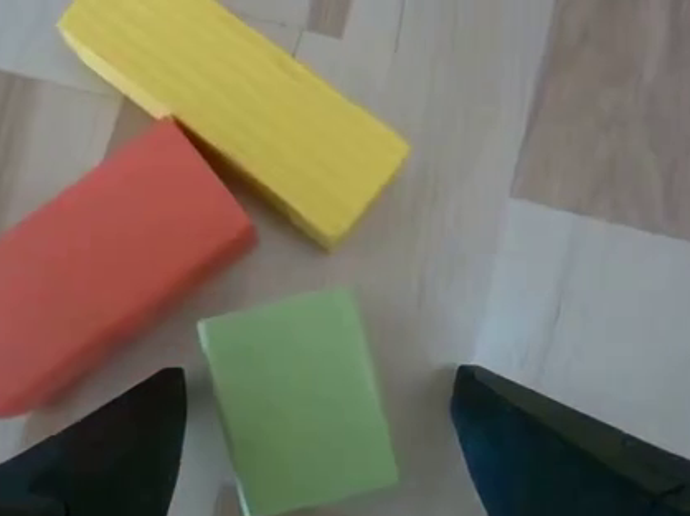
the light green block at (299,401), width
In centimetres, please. ~2.8 centimetres
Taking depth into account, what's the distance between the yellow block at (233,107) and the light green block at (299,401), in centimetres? ~5.7 centimetres
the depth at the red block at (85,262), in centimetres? ~10.0 centimetres
